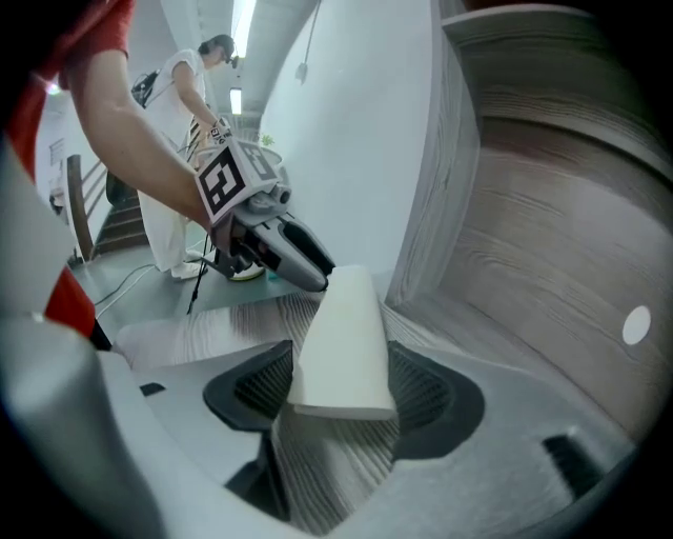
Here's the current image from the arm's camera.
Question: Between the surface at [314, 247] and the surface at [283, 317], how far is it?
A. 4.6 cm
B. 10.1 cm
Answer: B

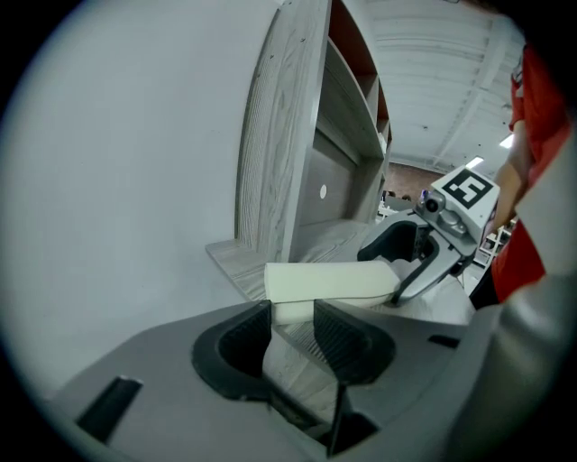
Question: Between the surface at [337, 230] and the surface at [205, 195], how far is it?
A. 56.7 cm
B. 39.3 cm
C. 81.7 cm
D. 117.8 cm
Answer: B

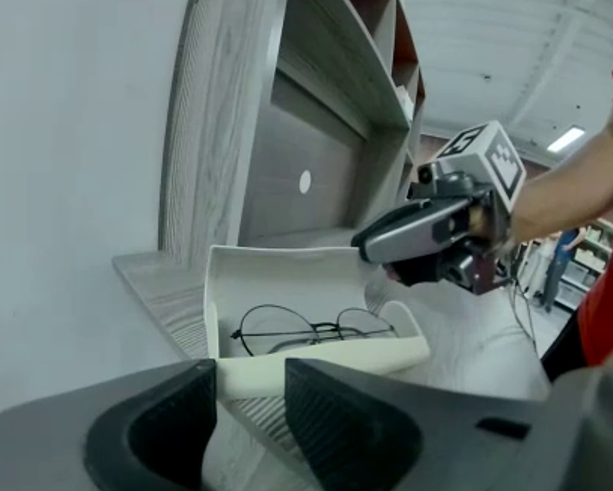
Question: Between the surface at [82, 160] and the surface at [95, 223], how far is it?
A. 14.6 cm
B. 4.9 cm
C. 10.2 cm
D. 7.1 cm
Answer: D

